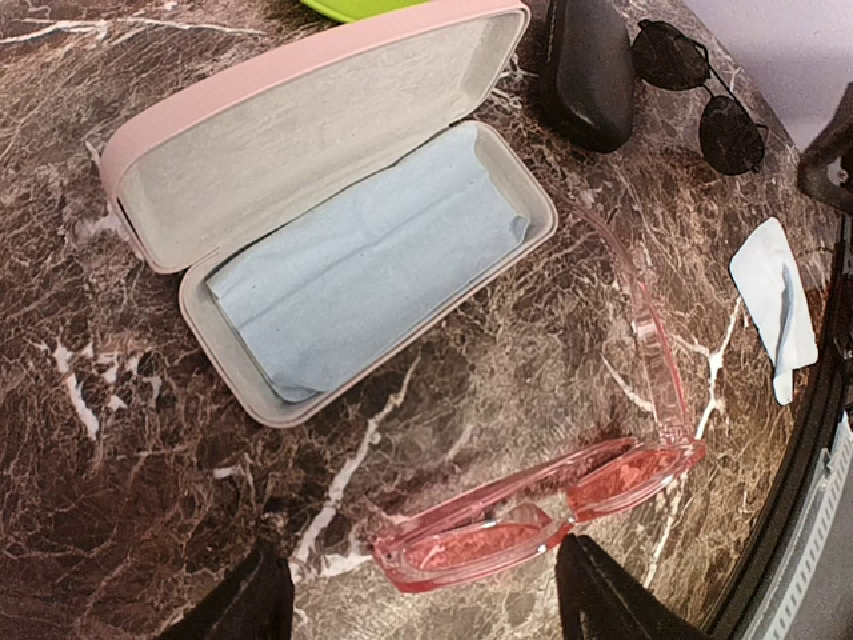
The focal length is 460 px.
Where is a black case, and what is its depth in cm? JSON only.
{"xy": [588, 74], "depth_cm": 22.2}
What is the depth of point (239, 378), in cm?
14.7
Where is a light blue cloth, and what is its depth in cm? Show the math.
Location: (321, 296)
Opposite edges: (334, 196), (413, 327)
Size in pixels = √((413 - 334)² + (327 - 196)²) = 153 px
Real size ≈ 6.0 cm
Distance from the camera = focal length · real size / size in pixels = 460 · 6.0 / 153 = 18.0 cm
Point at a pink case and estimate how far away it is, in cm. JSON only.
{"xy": [229, 159], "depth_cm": 13.4}
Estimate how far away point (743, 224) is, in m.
0.296
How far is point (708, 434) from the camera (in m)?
0.229
